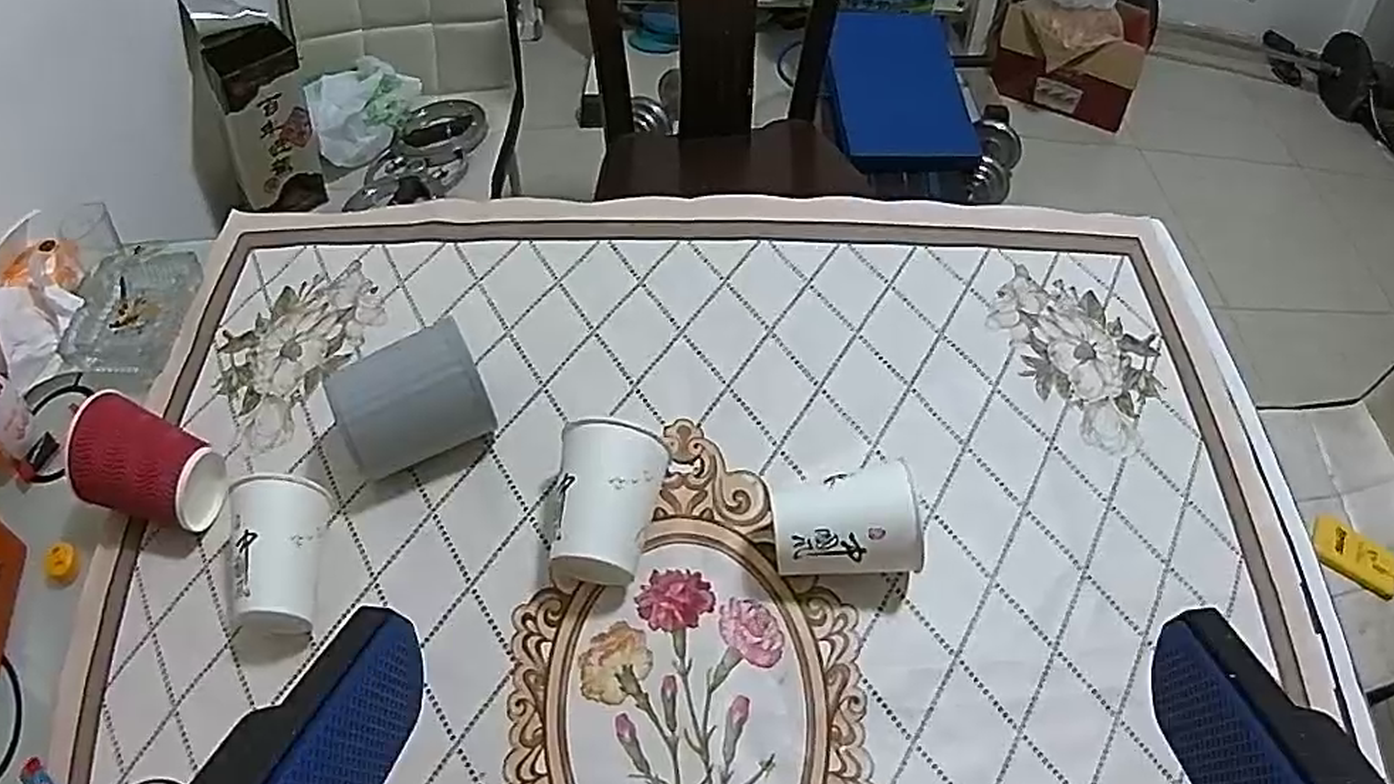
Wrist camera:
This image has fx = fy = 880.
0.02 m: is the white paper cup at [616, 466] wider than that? Yes.
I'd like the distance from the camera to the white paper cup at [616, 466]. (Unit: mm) 509 mm.
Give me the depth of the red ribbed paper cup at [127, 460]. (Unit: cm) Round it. 46 cm.
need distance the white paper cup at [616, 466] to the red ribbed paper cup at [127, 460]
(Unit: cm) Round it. 35 cm.
